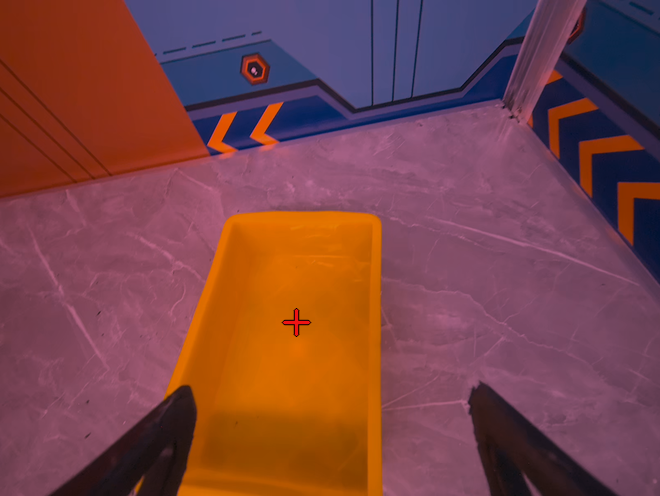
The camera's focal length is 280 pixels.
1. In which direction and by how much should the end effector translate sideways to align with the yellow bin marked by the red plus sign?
Left 46 mm
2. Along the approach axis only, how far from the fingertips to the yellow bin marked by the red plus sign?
About 185 mm
